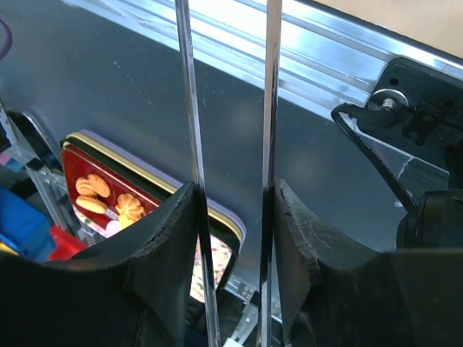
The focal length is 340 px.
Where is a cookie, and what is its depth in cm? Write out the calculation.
Position in the image: (101, 187)
Endpoints: (88, 175), (109, 195)
Size in the image = √((109 − 88)² + (195 − 175)²) = 29 px
True size ≈ 4.3 cm
Depth = focal length × true size ÷ size in the image = 340 × 4.3 ÷ 29 = 50.4 cm
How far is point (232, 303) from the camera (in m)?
0.676
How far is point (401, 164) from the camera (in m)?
0.289
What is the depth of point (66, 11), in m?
0.380
